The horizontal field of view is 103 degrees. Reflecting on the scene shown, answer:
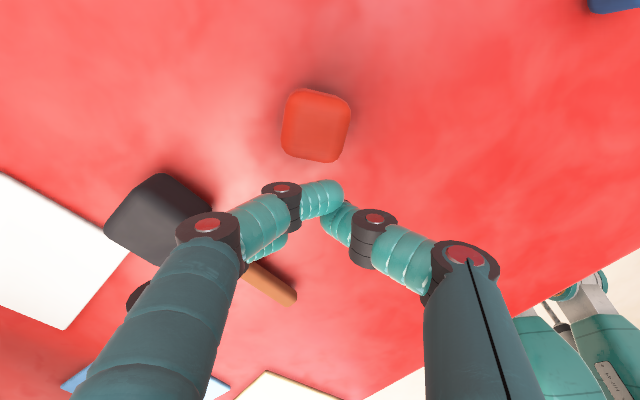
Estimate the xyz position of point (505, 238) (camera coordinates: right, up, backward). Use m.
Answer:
(0.153, -0.032, -0.212)

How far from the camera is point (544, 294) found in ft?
0.80

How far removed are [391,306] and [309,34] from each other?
8.90 inches

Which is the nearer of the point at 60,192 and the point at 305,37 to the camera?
the point at 305,37

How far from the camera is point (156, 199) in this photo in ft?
0.48

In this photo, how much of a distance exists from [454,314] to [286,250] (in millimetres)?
154

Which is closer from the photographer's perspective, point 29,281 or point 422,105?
point 422,105

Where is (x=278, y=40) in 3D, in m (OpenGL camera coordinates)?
(-0.023, 0.087, -0.141)

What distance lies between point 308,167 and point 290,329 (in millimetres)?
164

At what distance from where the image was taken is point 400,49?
0.480ft

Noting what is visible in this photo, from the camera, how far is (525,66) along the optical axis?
15.4 cm

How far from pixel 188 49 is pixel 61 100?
3.20 inches

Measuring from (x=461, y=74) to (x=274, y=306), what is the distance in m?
0.23

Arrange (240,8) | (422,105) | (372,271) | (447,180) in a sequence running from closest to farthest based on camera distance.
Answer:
(240,8) → (422,105) → (447,180) → (372,271)

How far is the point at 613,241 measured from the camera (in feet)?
0.72

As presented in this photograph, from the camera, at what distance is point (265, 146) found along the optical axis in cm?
16.7

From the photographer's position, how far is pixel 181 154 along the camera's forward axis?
0.17m

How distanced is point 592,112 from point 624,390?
25.94 inches

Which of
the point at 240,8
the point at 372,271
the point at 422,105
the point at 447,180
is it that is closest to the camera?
the point at 240,8

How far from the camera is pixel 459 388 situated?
4.9cm

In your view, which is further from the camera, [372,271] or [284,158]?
[372,271]

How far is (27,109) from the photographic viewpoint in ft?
0.49

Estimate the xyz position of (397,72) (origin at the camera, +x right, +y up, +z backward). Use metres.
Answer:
(0.046, 0.075, -0.152)
